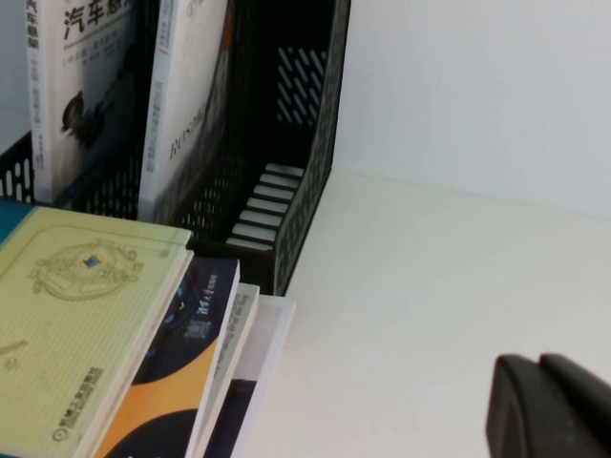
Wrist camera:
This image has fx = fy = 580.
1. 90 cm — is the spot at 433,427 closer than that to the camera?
yep
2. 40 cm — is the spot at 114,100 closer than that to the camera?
nope
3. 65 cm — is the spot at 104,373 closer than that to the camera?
yep
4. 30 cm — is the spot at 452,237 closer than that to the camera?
nope
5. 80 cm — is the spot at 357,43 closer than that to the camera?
yep
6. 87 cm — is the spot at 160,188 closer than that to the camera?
yep
